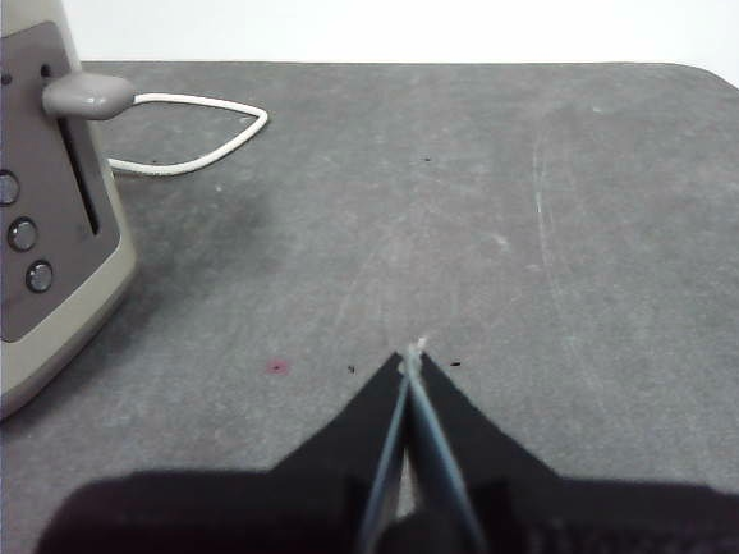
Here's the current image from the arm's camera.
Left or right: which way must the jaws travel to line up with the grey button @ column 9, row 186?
left
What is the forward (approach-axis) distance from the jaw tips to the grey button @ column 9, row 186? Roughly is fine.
10 cm
